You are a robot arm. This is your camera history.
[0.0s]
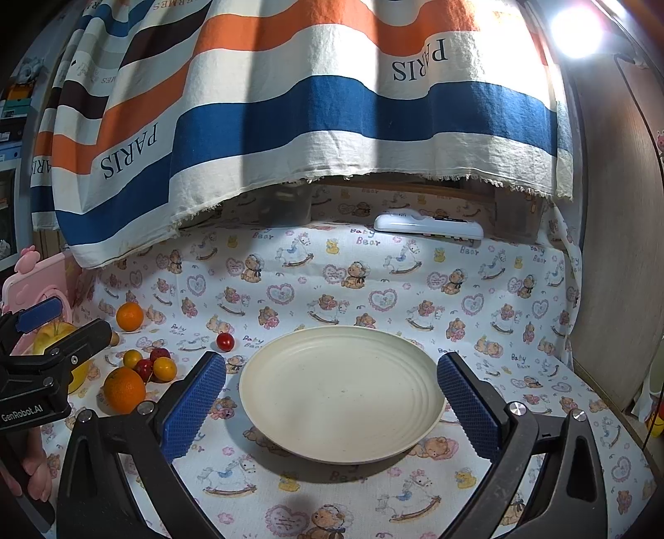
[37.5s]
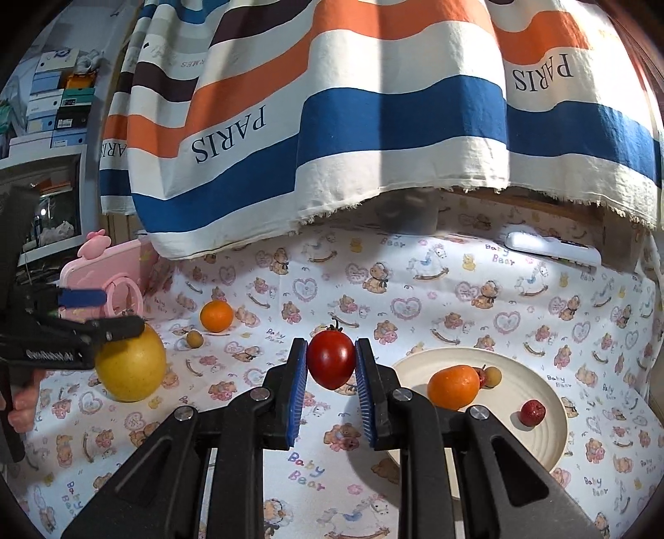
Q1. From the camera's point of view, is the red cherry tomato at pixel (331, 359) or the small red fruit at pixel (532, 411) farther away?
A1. The small red fruit.

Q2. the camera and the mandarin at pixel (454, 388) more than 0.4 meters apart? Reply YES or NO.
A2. NO.

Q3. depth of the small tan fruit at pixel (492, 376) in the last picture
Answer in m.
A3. 0.217 meters.

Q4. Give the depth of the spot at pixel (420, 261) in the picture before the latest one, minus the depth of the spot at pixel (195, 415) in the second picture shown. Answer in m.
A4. 0.232 meters.

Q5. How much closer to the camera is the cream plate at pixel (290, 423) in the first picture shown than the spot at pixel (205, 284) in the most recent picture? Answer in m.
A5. 0.191 meters.

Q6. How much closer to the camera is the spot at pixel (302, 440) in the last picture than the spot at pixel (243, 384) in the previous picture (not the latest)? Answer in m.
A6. 0.029 meters.

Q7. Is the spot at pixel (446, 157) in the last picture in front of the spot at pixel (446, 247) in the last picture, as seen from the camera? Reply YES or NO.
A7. YES.

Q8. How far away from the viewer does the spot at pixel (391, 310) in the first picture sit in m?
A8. 0.327 meters.

